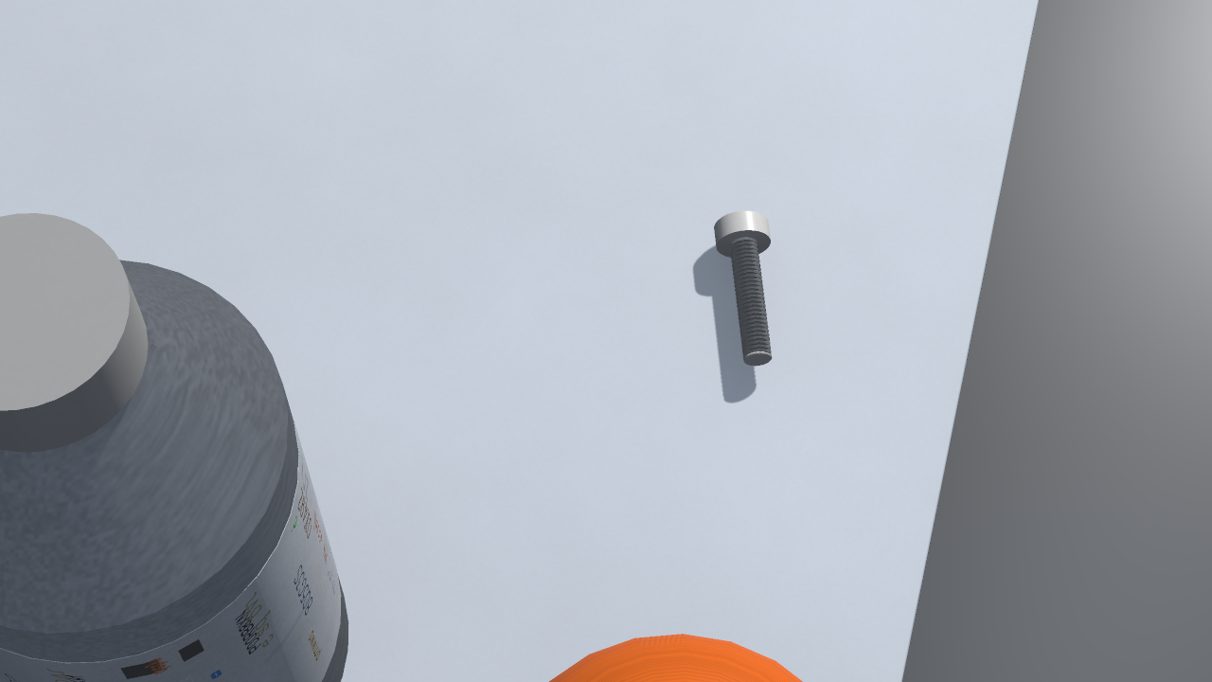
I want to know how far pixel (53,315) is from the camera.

0.274 m

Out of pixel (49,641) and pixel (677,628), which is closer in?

pixel (49,641)

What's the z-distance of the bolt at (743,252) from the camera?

0.423 m

